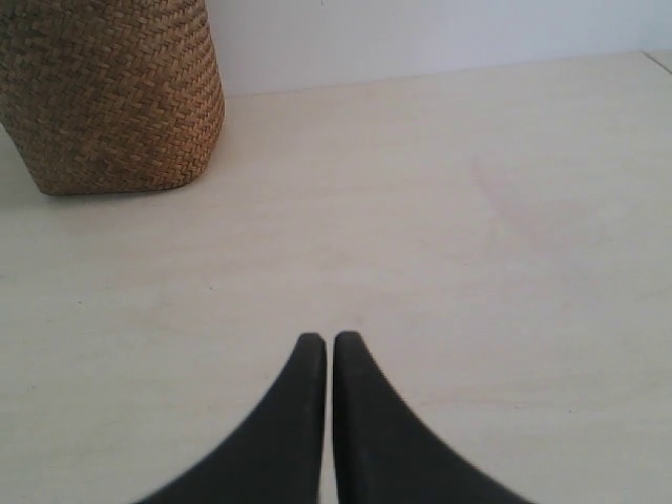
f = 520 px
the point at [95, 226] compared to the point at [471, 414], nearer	point at [471, 414]
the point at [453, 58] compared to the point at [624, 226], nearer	point at [624, 226]
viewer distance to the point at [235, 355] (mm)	331
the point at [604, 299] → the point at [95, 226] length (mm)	413
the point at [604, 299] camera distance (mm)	331
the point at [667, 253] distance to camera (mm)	356
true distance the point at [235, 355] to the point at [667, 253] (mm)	298
